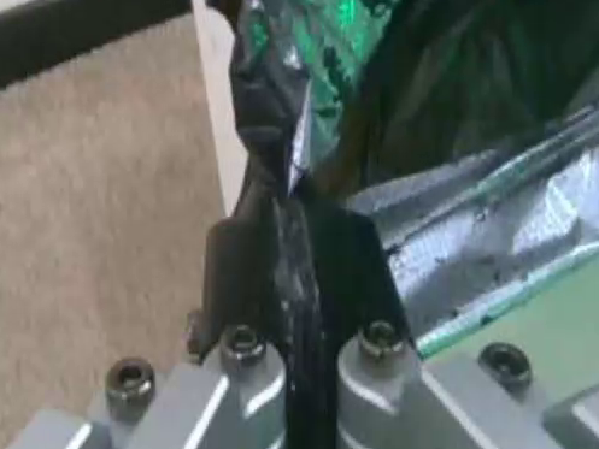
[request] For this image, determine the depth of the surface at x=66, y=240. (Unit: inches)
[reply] Approximately 15.8 in.
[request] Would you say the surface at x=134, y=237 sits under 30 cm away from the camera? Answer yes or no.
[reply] No.
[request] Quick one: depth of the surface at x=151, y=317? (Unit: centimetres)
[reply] Approximately 37.3 cm.
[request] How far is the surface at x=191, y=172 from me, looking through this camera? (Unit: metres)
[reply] Approximately 0.442 m.
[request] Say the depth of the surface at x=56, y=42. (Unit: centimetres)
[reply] Approximately 49.7 cm.
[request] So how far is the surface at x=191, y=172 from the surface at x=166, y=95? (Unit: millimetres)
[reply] Approximately 75 mm.
